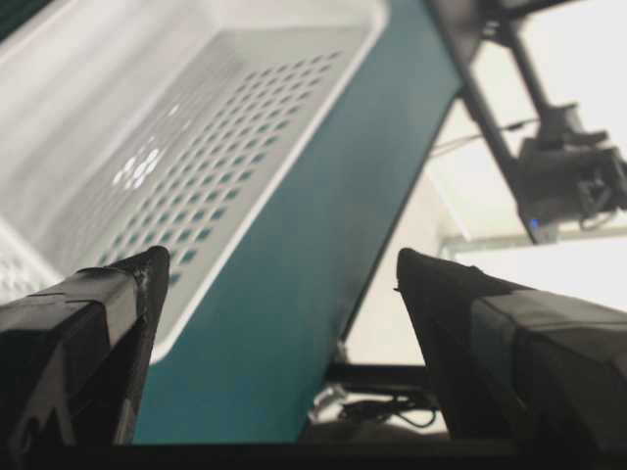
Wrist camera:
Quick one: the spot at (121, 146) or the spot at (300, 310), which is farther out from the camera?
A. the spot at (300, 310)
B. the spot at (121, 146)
A. the spot at (300, 310)
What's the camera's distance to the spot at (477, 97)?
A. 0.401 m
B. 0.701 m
B. 0.701 m
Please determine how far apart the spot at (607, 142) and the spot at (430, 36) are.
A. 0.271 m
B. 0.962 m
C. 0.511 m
A. 0.271 m
